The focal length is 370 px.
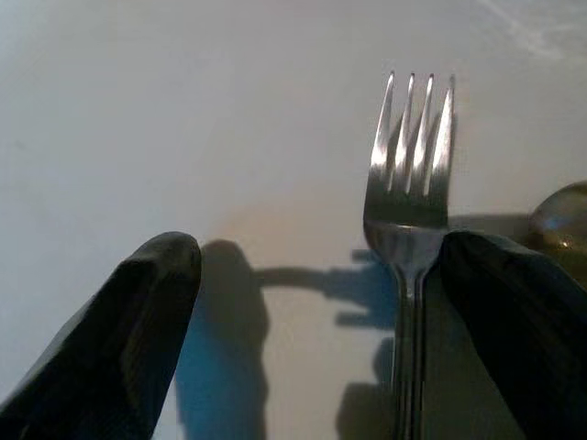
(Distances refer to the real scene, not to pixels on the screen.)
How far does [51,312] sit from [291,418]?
72 mm

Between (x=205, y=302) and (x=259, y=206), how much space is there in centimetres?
3.3

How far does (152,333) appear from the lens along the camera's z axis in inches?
2.74

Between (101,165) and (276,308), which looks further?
(101,165)

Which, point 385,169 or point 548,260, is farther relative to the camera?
point 385,169

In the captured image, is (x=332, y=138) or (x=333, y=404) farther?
(x=332, y=138)

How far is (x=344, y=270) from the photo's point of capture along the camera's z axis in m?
0.105

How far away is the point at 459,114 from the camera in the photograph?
132 mm

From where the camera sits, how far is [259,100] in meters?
0.145

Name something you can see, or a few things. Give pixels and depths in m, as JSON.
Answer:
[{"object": "silver fork", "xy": [409, 184], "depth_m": 0.117}]

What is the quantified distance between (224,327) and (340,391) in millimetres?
35

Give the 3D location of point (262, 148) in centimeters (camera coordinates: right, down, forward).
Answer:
(-1.1, -2.4, 13.1)

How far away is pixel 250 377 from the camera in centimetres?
9.5

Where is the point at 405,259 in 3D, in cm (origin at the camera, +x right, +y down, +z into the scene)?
(3.1, 1.2, 10.3)

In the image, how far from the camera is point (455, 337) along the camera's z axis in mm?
93

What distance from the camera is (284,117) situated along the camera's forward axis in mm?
138

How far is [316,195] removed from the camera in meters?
0.118

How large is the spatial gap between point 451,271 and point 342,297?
29 millimetres
